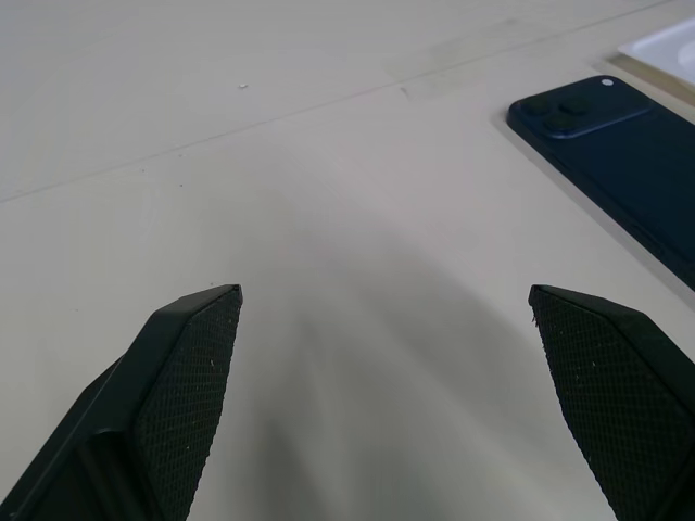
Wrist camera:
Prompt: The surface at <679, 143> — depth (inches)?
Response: It's about 7.9 inches away.

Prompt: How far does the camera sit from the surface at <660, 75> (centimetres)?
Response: 24.0 centimetres.

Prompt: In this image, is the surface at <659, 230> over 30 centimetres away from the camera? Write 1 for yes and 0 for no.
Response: 0

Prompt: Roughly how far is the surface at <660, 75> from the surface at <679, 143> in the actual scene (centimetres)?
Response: ~6.6 centimetres

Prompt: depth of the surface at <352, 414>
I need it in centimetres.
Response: Approximately 13.5 centimetres.

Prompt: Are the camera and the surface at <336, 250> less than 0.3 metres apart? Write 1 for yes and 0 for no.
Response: 1

